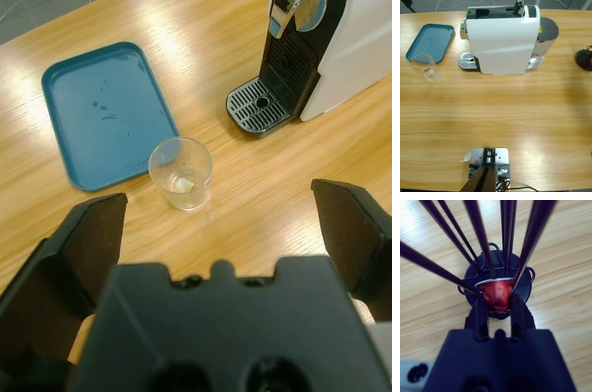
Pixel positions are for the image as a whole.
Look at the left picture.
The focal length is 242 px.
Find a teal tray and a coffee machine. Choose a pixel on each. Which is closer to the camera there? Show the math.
Teal tray: at (105, 107), depth ≈ 38.5 cm
Coffee machine: at (349, 49), depth ≈ 26.0 cm
Depths: 26.0 < 38.5
Closer: coffee machine
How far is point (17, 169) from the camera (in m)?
0.36
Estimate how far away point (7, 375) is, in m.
0.05
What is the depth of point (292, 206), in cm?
35.0
